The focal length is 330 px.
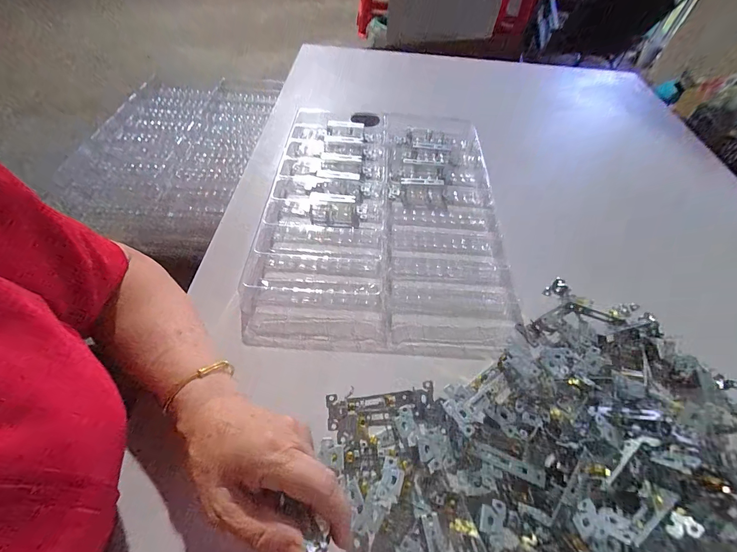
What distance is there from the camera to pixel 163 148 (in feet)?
2.347

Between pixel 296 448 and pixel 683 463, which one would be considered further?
pixel 683 463

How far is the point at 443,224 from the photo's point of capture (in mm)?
512

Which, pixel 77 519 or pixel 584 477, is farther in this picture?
pixel 584 477

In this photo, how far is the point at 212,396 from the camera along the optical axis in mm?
278

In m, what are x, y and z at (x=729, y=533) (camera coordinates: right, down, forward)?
(0.267, 0.190, 0.244)

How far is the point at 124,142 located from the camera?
0.721 m

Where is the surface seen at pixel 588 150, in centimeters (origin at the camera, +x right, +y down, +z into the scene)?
(66.5, -37.8, 100.3)

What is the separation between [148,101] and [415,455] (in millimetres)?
952

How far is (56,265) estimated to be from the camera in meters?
0.258

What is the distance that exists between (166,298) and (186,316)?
0.030 meters

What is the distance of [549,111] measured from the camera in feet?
3.272

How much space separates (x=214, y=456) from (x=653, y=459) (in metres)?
0.346

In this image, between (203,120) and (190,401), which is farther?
(203,120)

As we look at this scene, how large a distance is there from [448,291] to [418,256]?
2.71 inches

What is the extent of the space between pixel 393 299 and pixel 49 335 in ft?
1.045

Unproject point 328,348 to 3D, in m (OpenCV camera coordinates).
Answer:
(-0.045, 0.084, 0.382)

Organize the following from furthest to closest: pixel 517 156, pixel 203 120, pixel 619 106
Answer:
pixel 517 156 > pixel 619 106 > pixel 203 120

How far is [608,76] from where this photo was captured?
0.885 meters

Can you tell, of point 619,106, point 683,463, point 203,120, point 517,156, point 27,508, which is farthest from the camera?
point 517,156

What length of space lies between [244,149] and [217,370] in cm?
58.1

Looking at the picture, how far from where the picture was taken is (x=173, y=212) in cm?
64.2

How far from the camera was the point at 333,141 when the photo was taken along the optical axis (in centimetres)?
64.3
